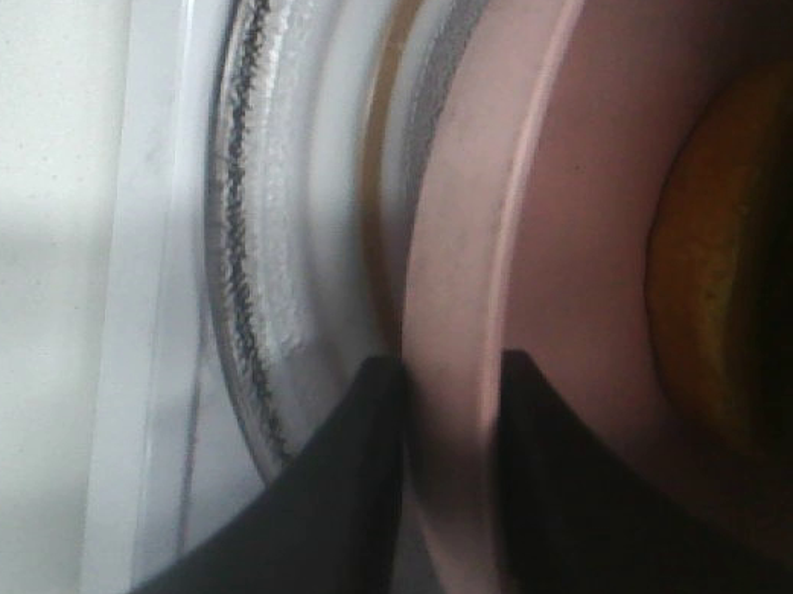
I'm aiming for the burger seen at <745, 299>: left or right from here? Right
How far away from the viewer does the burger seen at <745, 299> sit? About 16.9 centimeters
